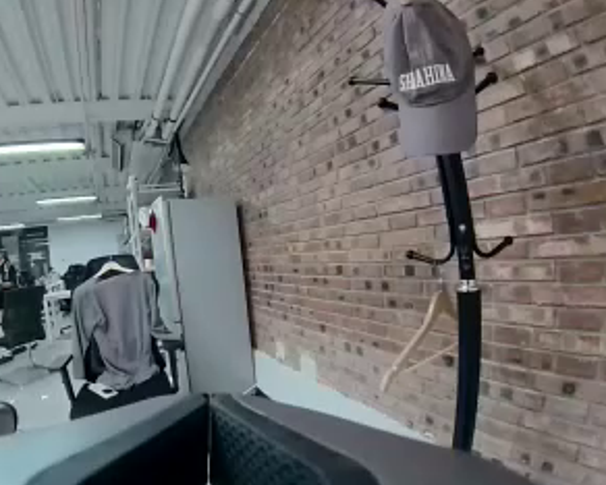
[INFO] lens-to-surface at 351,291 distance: 4.7 feet.
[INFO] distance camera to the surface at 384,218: 4.1 feet.
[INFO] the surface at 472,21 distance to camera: 2.7 feet.
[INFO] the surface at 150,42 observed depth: 6.9 feet.
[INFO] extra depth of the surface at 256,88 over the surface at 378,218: 2.1 feet.
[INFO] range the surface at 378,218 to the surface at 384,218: 0.1 feet.
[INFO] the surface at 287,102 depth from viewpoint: 5.5 feet.
